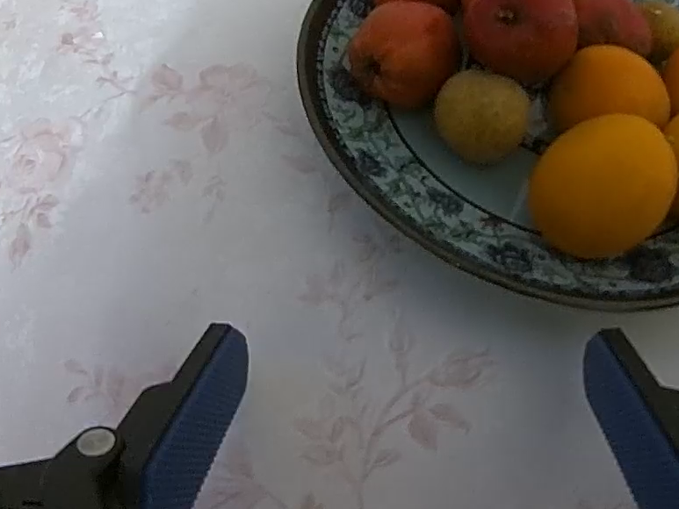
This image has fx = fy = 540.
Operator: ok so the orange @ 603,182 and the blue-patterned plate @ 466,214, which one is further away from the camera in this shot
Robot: the blue-patterned plate
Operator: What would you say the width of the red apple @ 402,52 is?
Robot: roughly 2.9 centimetres
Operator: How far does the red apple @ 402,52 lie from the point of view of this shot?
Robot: Maybe 14.4 centimetres.
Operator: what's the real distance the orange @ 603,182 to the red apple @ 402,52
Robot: roughly 6.4 centimetres
